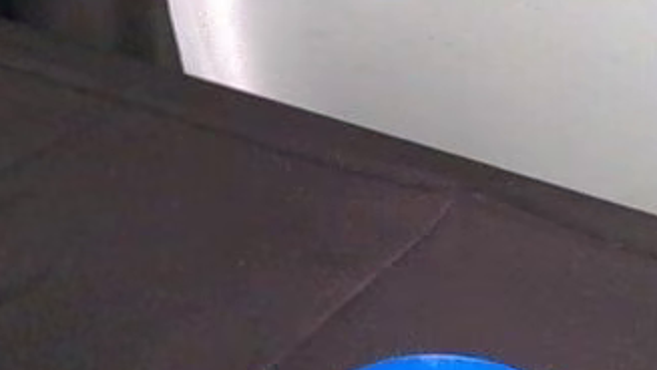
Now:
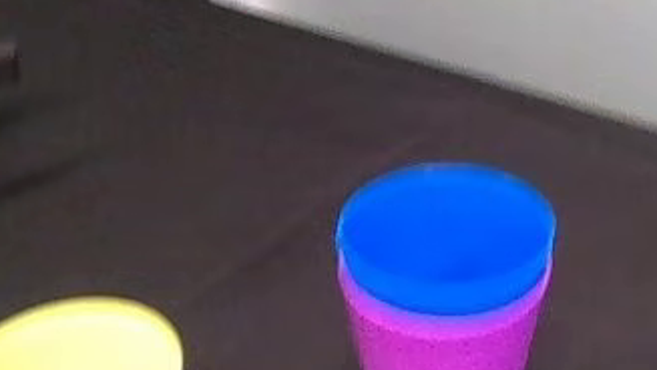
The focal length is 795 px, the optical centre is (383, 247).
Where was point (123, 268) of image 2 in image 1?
out of view
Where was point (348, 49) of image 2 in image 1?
[321, 129]
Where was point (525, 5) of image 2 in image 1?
[521, 51]
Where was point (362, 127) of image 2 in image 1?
[336, 237]
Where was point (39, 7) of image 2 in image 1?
out of view
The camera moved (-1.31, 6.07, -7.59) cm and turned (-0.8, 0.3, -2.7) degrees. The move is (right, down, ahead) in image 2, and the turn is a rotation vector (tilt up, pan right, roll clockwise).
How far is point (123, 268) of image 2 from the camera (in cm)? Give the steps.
Same point in image 1: out of view, so can't triangulate
Depth ≈ 37.7 cm
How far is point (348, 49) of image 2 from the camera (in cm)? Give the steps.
Same point in image 1: (321, 129)
Lens distortion: small
With the camera's turn undone = (321, 129) rotated by (0.8, -0.3, 2.7) degrees = (323, 115)
Disparity in y = 115 − 49 = 66 px
Pixels from centre = 115 − 247 = -132 px
Depth = (focal length × move down − pixels from centre × move ahead) ÷ disparity = (795 × 6.07 − (-132) × (-7.59)) ÷ 66 = (4825.65 − 1001.88) ÷ 66 = 3823.77 ÷ 66 = 57.9 cm
